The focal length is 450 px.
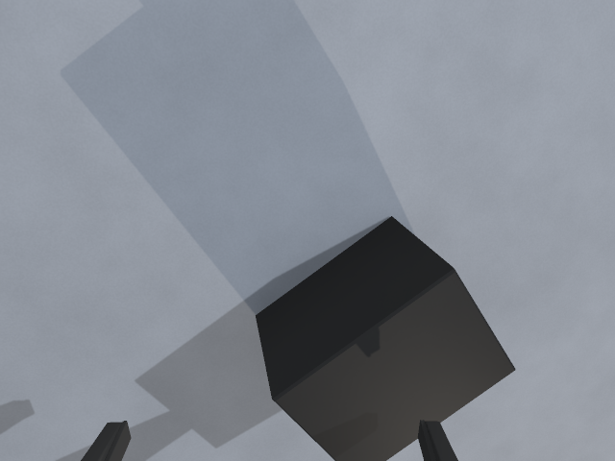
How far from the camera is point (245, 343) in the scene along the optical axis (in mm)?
191

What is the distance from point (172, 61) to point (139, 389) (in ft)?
0.433

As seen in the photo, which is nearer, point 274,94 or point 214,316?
point 274,94

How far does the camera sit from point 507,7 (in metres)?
0.164

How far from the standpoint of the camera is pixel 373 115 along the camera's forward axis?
16.8 centimetres

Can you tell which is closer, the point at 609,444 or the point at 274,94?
the point at 274,94

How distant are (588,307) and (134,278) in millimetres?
217

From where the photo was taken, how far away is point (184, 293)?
17.7cm

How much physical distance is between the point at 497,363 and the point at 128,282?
0.138 meters

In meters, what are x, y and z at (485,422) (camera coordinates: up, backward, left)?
(-0.103, -0.241, -0.096)

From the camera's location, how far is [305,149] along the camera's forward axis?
0.548 ft

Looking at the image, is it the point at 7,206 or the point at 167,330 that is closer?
the point at 7,206

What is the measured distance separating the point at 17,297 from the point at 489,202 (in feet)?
0.624

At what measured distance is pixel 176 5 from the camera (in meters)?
0.142

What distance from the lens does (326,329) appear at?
0.496 ft

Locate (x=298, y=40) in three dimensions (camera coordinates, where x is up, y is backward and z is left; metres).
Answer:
(0.065, -0.153, 0.003)

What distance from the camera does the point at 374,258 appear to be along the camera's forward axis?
0.548 feet
